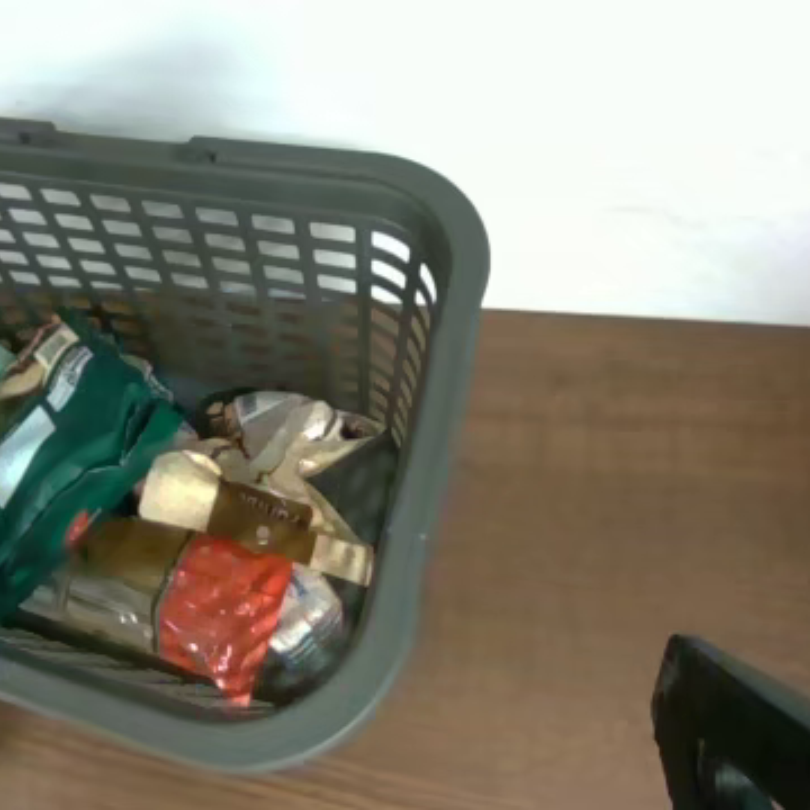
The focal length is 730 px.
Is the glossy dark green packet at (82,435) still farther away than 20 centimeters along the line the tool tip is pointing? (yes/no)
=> yes
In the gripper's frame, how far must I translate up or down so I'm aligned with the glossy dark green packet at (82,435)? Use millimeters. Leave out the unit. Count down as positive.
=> +131
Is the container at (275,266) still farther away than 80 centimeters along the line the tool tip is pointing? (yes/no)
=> no
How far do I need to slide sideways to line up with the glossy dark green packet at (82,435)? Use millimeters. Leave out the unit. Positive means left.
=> +133
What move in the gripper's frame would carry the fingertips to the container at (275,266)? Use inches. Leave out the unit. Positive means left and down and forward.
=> (+0.7, +1.8, +15.5)
